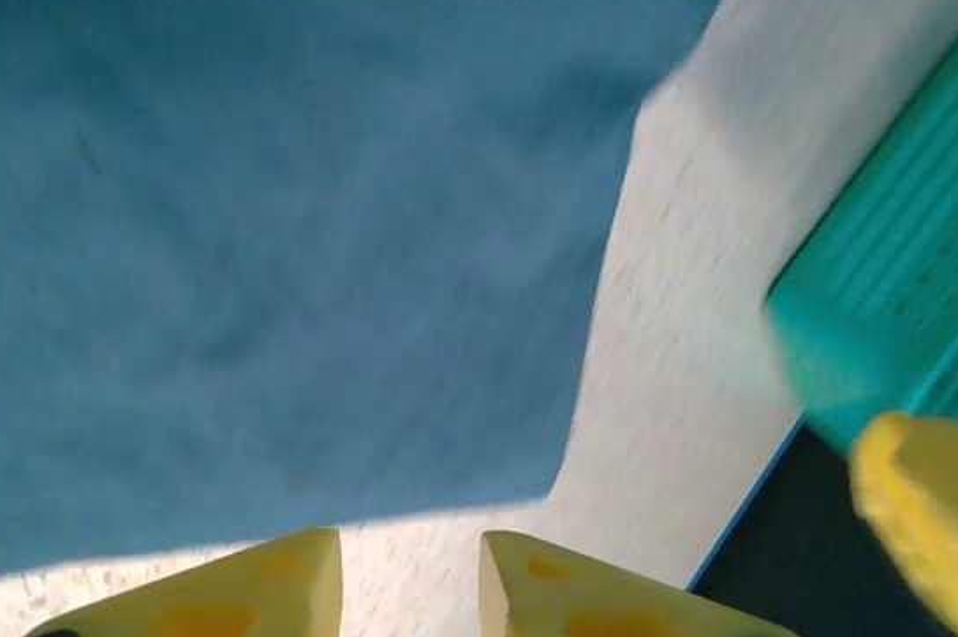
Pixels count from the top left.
The left/right gap between the gripper fingers and the t-shirt at [228, 192] measures 0.04 metres left.
The TCP must translate sideways to align with the basket at [877, 298], by 0.26 metres right.
Counting only the direction the gripper points, the t-shirt at [228, 192] is ahead of the jaw tips by 0.09 metres.
